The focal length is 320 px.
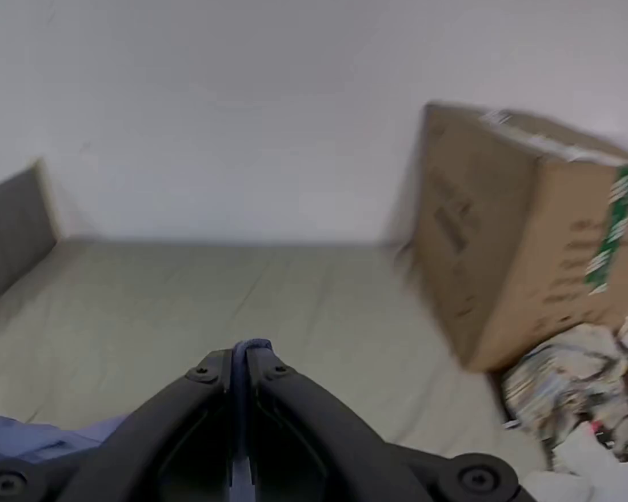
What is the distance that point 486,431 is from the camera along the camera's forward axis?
599 millimetres

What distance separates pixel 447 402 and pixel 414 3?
42.65 inches

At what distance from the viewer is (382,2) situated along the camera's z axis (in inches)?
30.80

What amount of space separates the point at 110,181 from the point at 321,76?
899 mm

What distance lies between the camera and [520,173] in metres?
0.530

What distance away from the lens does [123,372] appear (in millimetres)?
705

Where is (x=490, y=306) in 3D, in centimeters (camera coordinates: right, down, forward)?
(38.3, 12.5, 64.6)

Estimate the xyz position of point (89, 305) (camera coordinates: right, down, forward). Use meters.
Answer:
(-0.765, 0.213, 0.937)

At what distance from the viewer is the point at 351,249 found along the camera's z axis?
3.815 feet

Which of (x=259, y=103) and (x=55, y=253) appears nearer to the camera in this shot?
(x=259, y=103)

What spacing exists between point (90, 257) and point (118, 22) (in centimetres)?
100.1

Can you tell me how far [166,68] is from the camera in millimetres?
893

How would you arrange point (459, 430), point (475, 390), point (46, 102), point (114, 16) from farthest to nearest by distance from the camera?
point (46, 102) → point (114, 16) → point (475, 390) → point (459, 430)

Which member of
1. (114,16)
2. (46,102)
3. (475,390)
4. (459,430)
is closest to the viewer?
(459,430)

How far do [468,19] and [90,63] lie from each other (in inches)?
53.02

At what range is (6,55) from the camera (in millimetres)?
804

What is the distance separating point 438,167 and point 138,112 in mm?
1036

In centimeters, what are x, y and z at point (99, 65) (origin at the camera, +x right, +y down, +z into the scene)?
(-76.9, -68.2, 87.6)

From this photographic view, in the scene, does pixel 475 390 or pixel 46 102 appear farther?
pixel 46 102

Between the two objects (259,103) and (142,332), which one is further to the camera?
(259,103)

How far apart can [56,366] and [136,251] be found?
25.62 inches

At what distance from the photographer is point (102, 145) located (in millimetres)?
1020

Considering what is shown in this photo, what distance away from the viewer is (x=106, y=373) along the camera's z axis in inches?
26.99
